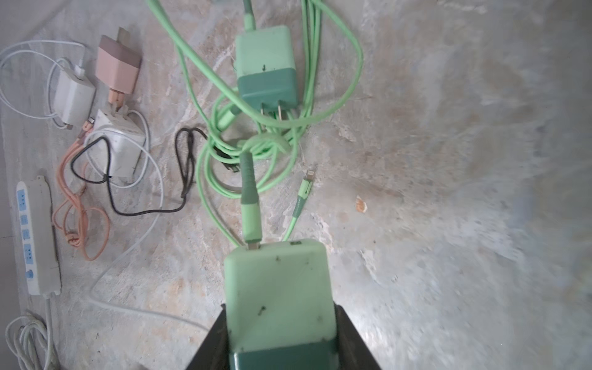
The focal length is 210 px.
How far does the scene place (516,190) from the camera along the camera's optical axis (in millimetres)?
120

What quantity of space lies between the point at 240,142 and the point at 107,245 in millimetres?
276

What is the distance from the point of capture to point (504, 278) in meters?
0.124

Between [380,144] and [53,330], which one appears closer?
[380,144]

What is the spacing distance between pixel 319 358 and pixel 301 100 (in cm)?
16.1

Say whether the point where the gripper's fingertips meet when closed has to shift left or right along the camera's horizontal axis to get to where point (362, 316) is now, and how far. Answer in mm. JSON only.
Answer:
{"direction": "right", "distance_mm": 61}

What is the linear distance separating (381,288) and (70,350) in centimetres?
56.8

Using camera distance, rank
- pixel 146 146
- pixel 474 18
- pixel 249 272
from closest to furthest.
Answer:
pixel 249 272 → pixel 474 18 → pixel 146 146

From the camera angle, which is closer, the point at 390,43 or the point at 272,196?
the point at 390,43

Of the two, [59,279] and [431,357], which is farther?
[59,279]

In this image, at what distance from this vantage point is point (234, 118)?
193mm

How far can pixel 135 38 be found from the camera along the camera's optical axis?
0.256m

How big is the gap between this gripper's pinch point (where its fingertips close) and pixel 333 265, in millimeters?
84

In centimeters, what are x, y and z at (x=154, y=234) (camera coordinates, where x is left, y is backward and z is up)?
(16.6, -26.3, -4.1)

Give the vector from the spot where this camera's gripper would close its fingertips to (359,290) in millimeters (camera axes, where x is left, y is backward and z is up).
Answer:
(-59, -66, -16)

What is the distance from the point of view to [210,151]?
20.1 cm

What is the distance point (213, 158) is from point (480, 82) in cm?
21.3

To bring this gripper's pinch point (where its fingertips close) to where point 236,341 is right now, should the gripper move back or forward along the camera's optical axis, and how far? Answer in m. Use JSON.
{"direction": "back", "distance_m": 0.022}

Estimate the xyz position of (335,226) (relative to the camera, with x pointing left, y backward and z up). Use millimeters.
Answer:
(-40, -166, -21)

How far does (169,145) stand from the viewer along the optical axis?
0.794 feet

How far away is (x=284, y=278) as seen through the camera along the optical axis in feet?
0.249

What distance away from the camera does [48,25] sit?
13.75 inches

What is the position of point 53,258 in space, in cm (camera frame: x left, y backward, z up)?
(42.3, -37.8, -9.9)

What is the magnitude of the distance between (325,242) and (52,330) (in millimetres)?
594

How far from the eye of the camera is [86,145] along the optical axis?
0.248 m

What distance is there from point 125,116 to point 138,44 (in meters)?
0.083

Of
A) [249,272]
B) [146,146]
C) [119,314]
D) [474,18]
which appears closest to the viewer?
[249,272]
